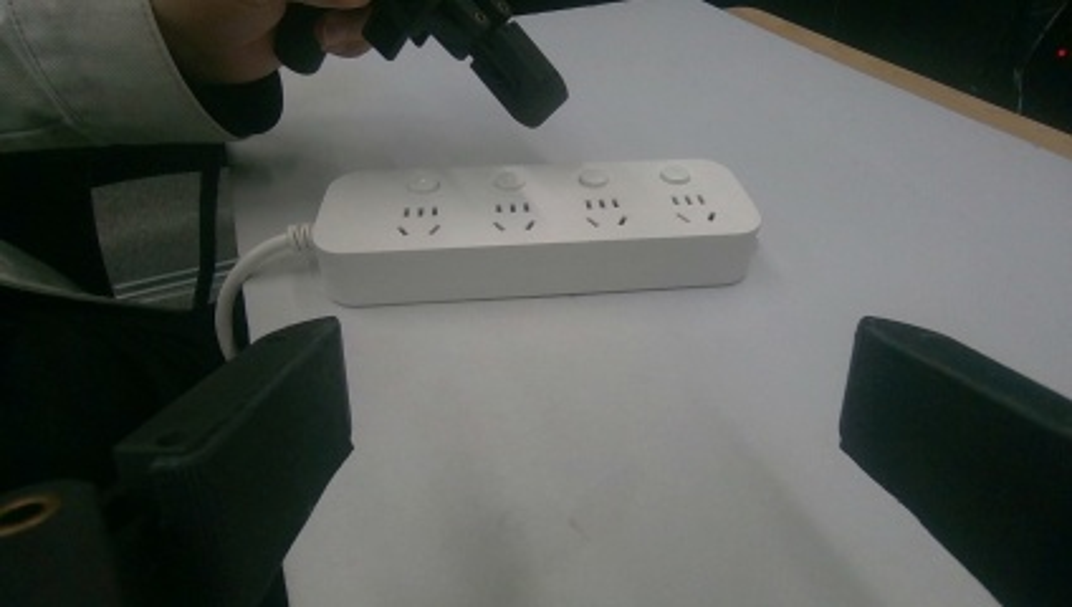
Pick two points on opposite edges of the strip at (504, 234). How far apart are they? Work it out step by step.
Actual size ≈ 24.2 cm
Opposite edges: (234, 274), (749, 198)
Size in pixels = √((749 - 234)² + (274 - 198)²) = 521 px
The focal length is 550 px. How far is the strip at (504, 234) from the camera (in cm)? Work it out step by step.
Distance from the camera = focal length × actual size / size in pixels = 550 × 24.2 / 521 = 25.5 cm
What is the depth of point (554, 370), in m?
0.223
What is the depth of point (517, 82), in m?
0.233
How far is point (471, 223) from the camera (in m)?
0.244
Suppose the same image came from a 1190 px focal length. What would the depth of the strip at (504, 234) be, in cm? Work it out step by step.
Distance from the camera = focal length × actual size / size in pixels = 1190 × 24.2 / 521 = 55.3 cm
